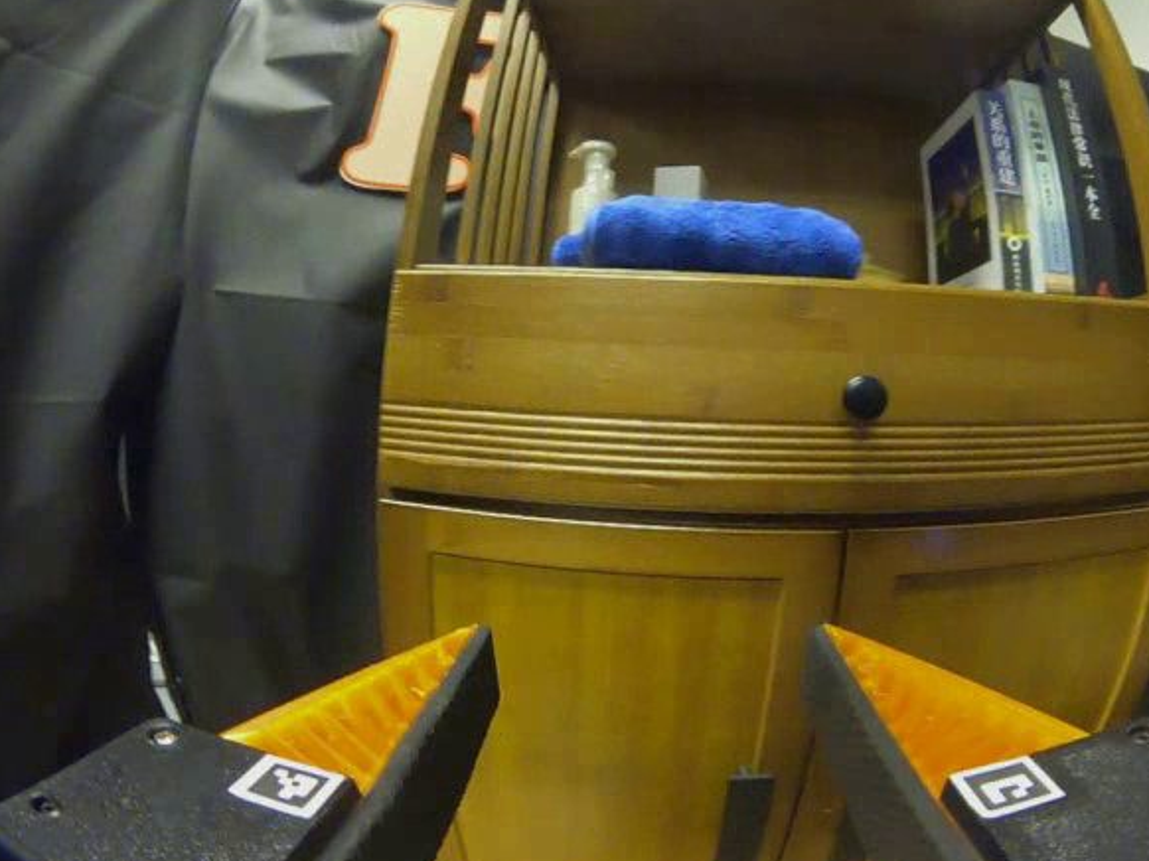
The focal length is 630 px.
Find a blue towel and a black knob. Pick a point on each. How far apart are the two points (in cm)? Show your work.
Blue towel: at (705, 235), depth: about 36.7 cm
Black knob: at (863, 393), depth: about 31.1 cm
Difference in the image plane: about 12.8 cm
Depth difference = 36.7 - 31.1 = 5.6 cm
Straight-line distance = sqrt(difference in the image plane^2 + depth difference^2) = sqrt(12.8^2 + 5.6^2) = 14.0 cm
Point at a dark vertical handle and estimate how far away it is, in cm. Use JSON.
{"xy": [749, 788], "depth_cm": 30.4}
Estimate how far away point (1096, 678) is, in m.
0.297
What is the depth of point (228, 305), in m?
0.561
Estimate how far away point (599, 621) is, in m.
0.335
